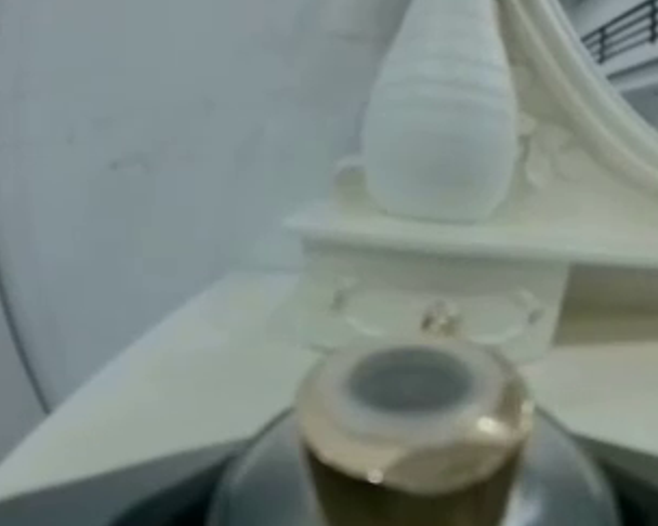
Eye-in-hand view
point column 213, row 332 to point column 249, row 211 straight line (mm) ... 159
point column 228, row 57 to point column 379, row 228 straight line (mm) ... 282
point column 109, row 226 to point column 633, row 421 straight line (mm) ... 555
